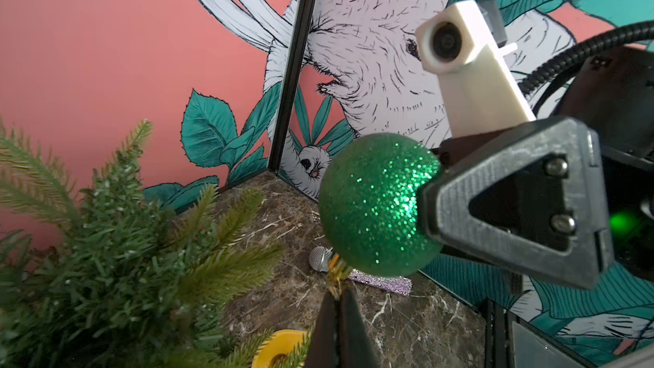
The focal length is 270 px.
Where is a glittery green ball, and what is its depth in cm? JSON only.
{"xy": [378, 172], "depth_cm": 9.3}
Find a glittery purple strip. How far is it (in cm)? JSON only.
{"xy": [402, 289], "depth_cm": 61.4}
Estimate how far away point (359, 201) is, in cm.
9.1
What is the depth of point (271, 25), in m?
0.681
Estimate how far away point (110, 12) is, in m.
0.404
